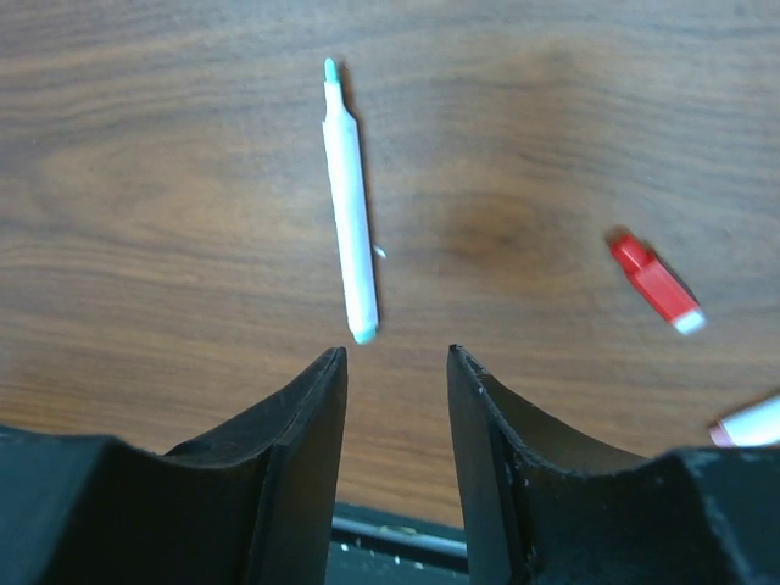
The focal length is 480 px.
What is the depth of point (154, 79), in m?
0.193
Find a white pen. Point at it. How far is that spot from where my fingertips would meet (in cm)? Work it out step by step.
Where the fingertips would meet: pixel (394, 357), depth ≈ 14.9 cm
White pen: pixel (339, 127), depth ≈ 17.5 cm
Ahead = object depth - fingertip depth = 17.5 - 14.9 = 2.6 cm
Right of the fingertips ≈ -2.1 cm
Down from the fingertips ≈ -8.1 cm
Total distance = √(ahead² + right² + down²) = √(2.6² + (-2.1)² + (-8.1)²) = 8.8 cm
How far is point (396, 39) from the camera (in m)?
0.162
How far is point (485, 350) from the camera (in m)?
0.209
